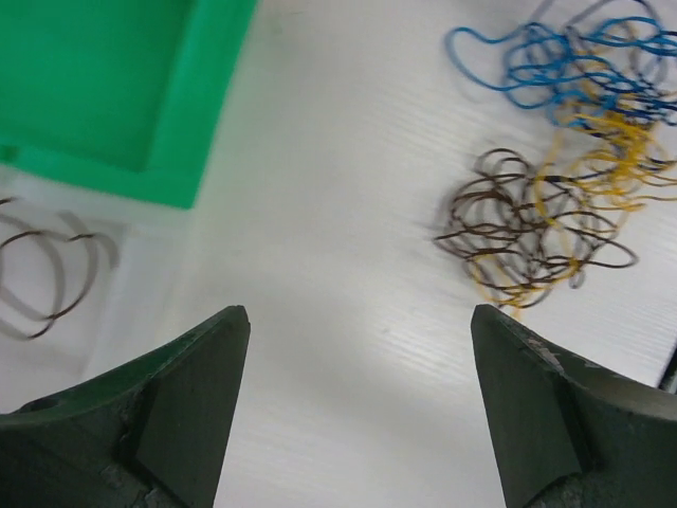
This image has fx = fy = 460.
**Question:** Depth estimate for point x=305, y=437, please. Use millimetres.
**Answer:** 275mm

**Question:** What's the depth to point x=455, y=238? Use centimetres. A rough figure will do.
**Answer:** 27cm

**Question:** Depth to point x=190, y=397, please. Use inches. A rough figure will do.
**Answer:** 4in

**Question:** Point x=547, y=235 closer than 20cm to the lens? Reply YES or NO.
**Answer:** NO

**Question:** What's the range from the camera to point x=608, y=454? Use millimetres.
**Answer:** 64mm

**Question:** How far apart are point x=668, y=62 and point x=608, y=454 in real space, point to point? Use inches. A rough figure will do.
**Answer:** 11in

